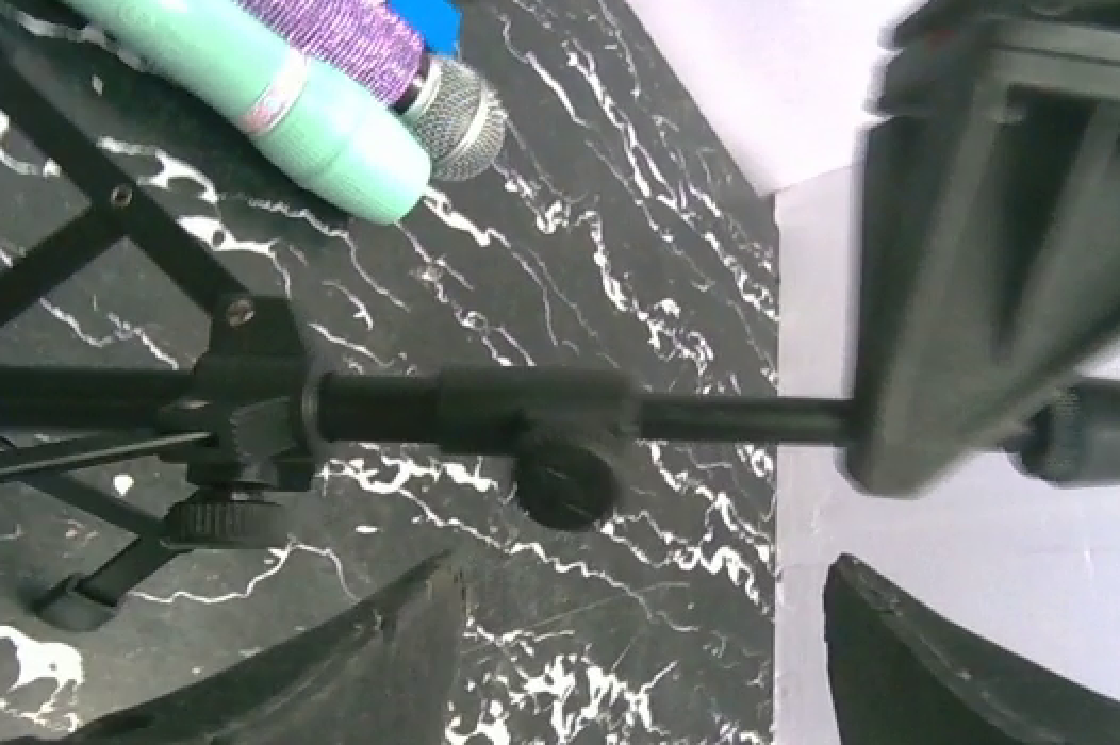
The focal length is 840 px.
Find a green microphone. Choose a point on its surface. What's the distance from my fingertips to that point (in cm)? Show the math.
Where the fingertips would meet: pixel (640, 575), depth ~ 14.9 cm
Green microphone: pixel (333, 137), depth ~ 30.6 cm
Ahead = object depth - fingertip depth = 30.6 - 14.9 = 15.7 cm
Right of the fingertips ~ -11.5 cm
Down from the fingertips ~ -14.0 cm
Straight-line distance = sqrt(ahead**2 + right**2 + down**2) = sqrt(15.7**2 + (-11.5)**2 + (-14.0)**2) = 24.0 cm
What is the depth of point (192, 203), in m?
0.293
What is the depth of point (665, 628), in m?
0.527
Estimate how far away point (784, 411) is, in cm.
17.0
